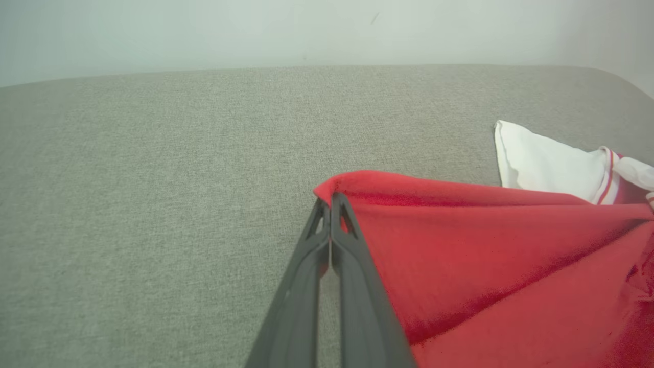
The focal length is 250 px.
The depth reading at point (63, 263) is 5.8 inches.
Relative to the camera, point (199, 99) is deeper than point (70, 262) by 3.7 inches.
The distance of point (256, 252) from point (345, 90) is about 7.8 inches.
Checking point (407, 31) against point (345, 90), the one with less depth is point (345, 90).
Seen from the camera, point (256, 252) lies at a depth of 6.3 inches.
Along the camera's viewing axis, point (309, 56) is 17.7 inches out.
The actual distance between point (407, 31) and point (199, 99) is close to 15.7 inches.
